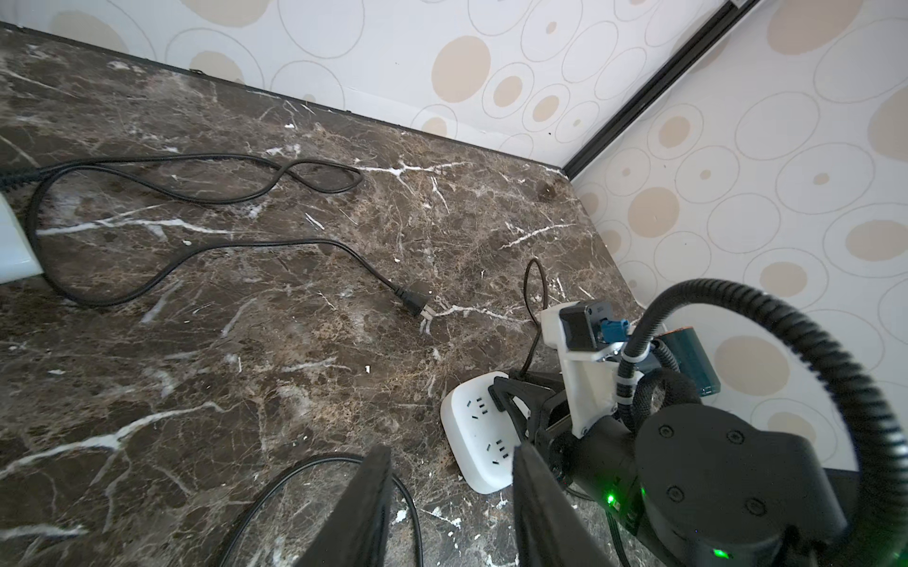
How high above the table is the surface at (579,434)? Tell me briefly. Relative to the table, the height of the surface at (579,434) is 14.0 cm.
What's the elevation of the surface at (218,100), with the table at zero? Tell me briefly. Measured up from the table, the surface at (218,100) is at 0.0 cm.
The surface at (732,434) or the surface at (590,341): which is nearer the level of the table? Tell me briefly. The one that's lower is the surface at (590,341).
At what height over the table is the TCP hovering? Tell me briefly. To bring its tips level with the table, the hand must descend 22.0 cm.
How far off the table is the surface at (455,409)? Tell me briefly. Measured up from the table, the surface at (455,409) is at 2.9 cm.
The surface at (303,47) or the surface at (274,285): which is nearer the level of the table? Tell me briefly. Of the surface at (303,47) and the surface at (274,285), the surface at (274,285) is lower.
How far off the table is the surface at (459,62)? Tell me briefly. The surface at (459,62) is 10.7 cm above the table.
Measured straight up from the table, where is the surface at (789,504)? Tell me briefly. Relative to the table, the height of the surface at (789,504) is 25.1 cm.
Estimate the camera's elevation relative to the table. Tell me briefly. The camera is 31.3 cm above the table.
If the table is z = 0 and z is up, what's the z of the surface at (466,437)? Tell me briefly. Relative to the table, the height of the surface at (466,437) is 3.2 cm.
